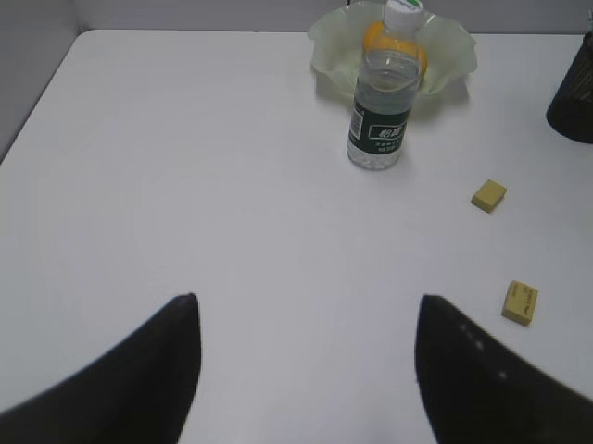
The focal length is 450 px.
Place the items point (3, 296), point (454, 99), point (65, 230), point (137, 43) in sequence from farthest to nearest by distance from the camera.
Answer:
point (137, 43), point (454, 99), point (65, 230), point (3, 296)

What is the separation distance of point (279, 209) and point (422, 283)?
15.5cm

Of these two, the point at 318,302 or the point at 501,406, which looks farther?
the point at 318,302

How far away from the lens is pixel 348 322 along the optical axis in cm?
37.9

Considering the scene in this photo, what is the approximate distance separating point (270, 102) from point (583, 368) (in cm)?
42.5

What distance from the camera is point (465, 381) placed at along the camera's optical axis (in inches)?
3.47

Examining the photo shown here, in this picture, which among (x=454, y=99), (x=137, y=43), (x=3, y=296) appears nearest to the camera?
(x=3, y=296)

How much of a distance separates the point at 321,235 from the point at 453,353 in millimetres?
345

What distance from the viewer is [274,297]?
1.287ft

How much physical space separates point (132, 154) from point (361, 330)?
315mm

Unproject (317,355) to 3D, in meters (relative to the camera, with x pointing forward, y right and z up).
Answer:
(0.359, 0.016, -0.118)

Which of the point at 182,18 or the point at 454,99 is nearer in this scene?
the point at 454,99

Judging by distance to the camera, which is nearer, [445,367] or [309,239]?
[445,367]

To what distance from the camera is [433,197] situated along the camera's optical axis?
0.47m

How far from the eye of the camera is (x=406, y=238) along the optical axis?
438mm

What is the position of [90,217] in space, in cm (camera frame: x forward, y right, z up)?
(44.7, -20.1, -1.2)

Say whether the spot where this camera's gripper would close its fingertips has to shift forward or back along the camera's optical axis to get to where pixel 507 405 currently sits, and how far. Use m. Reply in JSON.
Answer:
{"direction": "back", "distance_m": 0.049}

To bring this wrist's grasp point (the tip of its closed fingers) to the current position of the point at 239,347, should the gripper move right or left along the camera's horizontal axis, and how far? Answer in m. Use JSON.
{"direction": "left", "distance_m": 0.047}

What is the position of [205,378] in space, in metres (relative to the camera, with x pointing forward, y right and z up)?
(0.346, -0.069, -0.131)

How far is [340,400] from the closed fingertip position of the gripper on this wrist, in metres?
0.25

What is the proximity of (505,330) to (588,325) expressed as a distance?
0.236ft

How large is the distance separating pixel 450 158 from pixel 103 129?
1.314 feet

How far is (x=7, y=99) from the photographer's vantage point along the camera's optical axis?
51.2 cm

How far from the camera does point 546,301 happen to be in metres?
0.40

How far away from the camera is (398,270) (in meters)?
0.41

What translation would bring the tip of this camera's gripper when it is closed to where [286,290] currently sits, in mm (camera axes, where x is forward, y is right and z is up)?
(277, -11, -43)

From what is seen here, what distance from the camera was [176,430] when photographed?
0.337 ft
